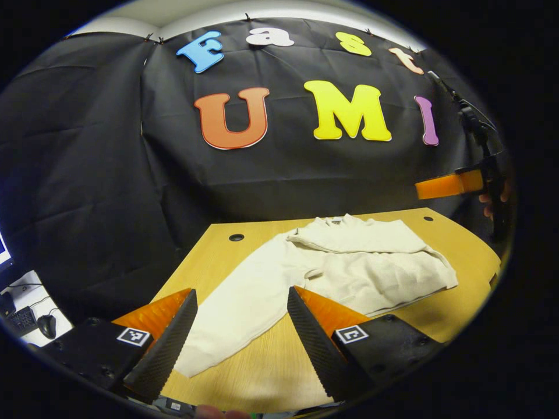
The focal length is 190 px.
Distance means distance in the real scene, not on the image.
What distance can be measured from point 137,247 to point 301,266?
2.211 feet

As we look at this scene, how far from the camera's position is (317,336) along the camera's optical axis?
7.6 centimetres

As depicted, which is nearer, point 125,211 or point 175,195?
point 125,211

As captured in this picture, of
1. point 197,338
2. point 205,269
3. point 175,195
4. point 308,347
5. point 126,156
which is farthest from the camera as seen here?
point 175,195

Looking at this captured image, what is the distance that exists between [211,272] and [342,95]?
0.82 m

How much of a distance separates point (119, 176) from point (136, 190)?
0.349 ft

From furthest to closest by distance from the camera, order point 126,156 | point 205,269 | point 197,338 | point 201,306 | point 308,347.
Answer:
point 126,156
point 205,269
point 201,306
point 197,338
point 308,347

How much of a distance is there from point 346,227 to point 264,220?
0.34 m

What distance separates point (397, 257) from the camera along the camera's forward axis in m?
0.39

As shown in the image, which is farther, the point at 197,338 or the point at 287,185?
the point at 287,185

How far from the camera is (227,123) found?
0.65m

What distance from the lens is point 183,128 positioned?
63.2 cm

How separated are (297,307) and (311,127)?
0.68 meters

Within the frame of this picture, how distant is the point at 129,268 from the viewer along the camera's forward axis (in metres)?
0.56

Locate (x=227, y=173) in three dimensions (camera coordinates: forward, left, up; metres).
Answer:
(0.703, 0.202, 0.163)

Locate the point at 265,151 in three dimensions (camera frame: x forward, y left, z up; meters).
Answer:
(0.678, 0.048, 0.250)

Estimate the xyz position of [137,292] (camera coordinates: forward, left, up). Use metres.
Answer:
(0.578, 0.617, -0.435)

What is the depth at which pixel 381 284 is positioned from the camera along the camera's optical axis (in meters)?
0.30

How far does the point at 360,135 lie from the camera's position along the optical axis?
630mm

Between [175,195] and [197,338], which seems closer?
[197,338]

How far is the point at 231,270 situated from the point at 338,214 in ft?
1.70

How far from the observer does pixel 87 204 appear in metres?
0.40

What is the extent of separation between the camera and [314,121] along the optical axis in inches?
24.52
